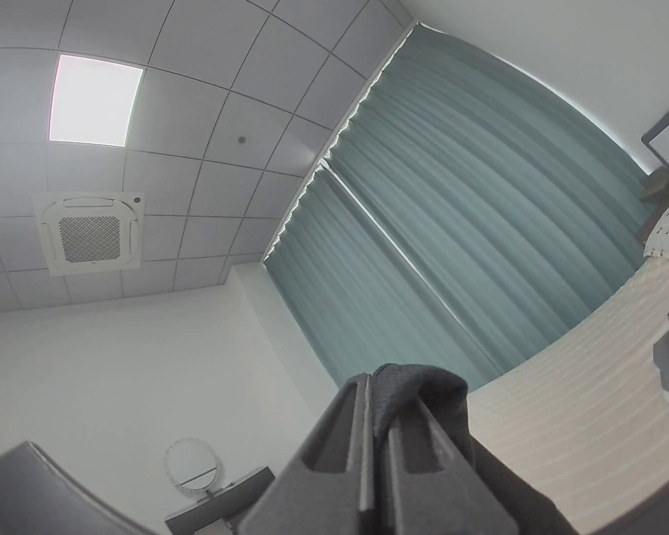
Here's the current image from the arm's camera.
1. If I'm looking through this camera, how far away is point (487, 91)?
Roughly 1.37 m.
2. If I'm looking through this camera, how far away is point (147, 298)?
Roughly 2.66 m.
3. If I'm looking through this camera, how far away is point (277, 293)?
Roughly 3.28 m.
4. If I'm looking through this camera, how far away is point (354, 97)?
Roughly 2.11 m.
